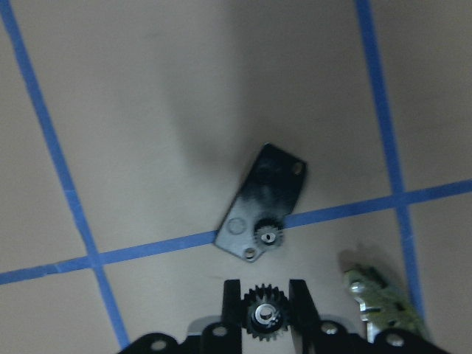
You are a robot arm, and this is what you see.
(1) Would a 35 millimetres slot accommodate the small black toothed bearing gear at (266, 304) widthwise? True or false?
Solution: True.
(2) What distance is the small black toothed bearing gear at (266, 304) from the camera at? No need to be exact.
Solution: About 142 millimetres.
